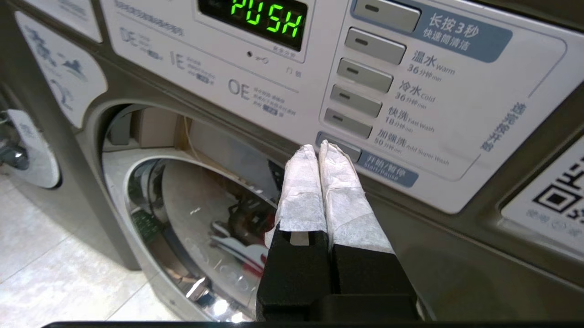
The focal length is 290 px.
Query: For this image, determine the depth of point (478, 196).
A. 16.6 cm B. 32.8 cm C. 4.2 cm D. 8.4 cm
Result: A
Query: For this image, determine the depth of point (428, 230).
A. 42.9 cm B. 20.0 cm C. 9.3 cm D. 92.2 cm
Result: B
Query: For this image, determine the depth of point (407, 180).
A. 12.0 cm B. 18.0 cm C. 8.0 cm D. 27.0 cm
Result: B
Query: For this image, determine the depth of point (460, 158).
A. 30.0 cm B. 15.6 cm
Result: B
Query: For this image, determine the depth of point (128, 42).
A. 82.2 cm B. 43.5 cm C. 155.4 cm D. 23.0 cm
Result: D
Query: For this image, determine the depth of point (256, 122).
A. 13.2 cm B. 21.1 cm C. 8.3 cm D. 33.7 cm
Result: B
